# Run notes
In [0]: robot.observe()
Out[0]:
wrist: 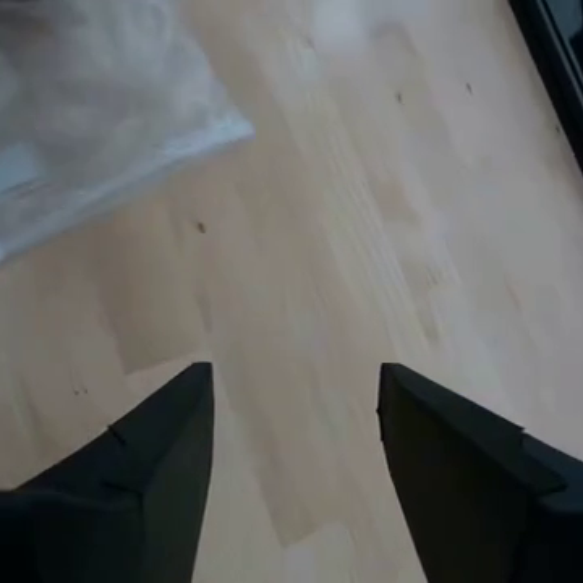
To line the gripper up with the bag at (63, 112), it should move 10.0 centimetres left and 4.9 centimetres up.
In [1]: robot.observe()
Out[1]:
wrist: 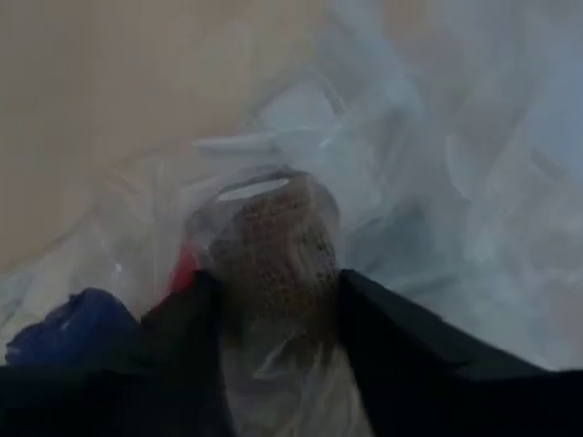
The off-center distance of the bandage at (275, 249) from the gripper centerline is 0.3 centimetres left.
